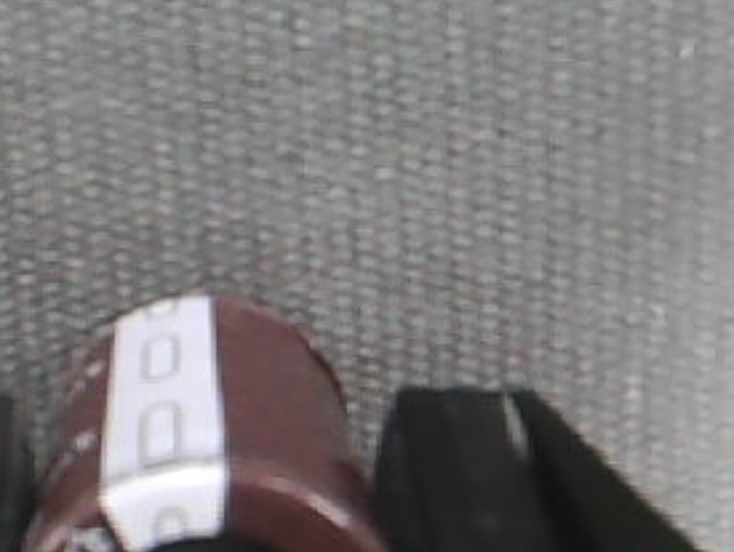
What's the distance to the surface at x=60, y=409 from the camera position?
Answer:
Roughly 113 mm from the viewpoint.
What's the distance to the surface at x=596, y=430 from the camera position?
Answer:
Roughly 143 mm from the viewpoint.
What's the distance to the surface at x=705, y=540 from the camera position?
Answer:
Roughly 149 mm from the viewpoint.
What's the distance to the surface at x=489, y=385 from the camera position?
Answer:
Roughly 141 mm from the viewpoint.
